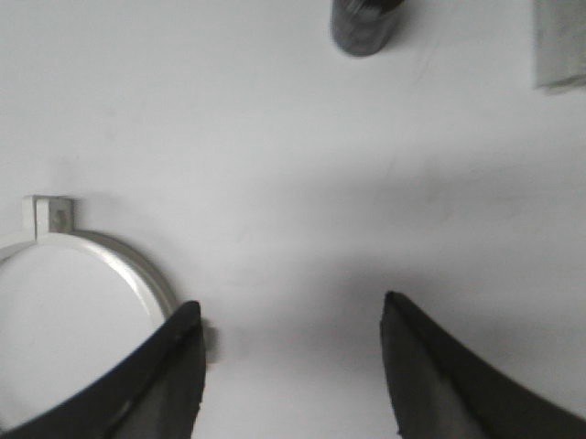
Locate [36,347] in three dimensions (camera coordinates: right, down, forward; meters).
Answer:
(-0.122, 0.067, 0.219)

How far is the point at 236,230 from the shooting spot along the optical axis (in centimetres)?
21.4

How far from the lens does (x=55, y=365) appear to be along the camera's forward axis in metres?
0.219

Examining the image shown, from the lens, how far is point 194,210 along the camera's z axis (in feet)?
0.705

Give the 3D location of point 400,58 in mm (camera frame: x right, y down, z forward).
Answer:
(51, -69, 209)

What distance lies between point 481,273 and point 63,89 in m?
0.215

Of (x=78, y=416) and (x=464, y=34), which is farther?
(x=464, y=34)

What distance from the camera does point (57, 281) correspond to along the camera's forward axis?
219 mm

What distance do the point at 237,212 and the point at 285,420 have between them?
0.100 m

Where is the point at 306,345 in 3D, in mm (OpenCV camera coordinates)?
(8, 64, 212)

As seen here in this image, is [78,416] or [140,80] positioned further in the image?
[140,80]

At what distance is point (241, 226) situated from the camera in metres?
0.214

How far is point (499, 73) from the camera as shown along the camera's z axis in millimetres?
207

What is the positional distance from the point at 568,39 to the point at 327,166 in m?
0.114

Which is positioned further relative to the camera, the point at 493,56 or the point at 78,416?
the point at 493,56

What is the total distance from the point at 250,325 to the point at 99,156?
0.108 meters

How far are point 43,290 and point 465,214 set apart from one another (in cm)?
20.3

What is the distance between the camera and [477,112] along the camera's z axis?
208mm

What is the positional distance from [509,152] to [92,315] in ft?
0.688

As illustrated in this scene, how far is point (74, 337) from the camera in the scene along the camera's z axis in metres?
0.219

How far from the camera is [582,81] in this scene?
20.3cm
